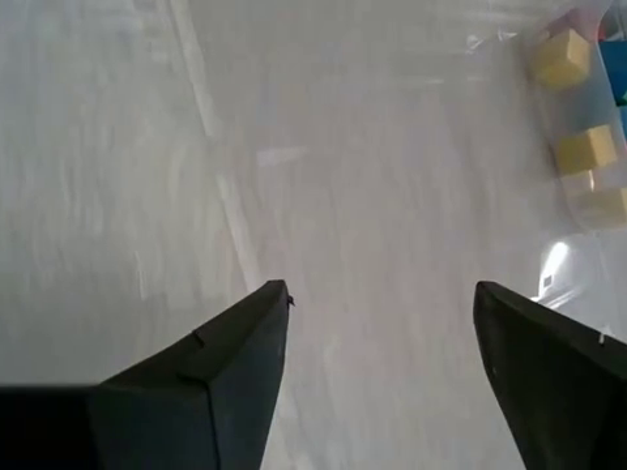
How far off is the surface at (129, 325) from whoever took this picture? Around 18.7 cm
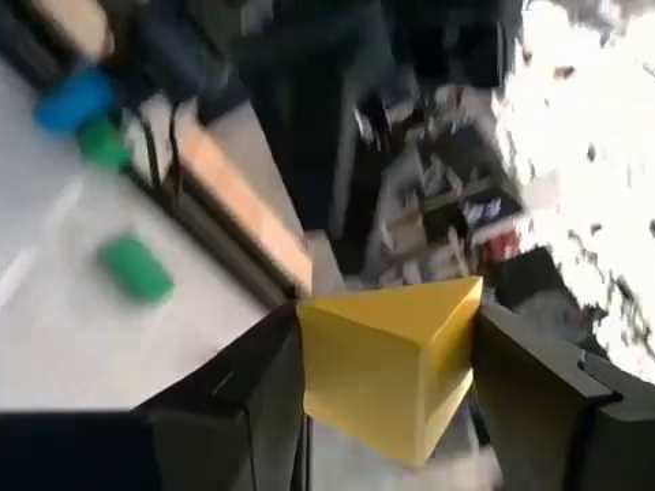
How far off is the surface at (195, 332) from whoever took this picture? Around 44.0 cm
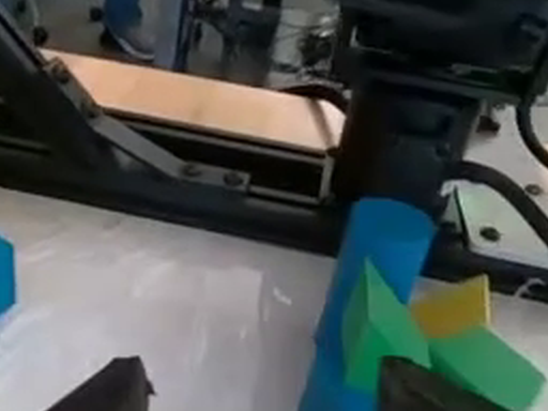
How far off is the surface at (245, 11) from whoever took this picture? Around 259.0 cm
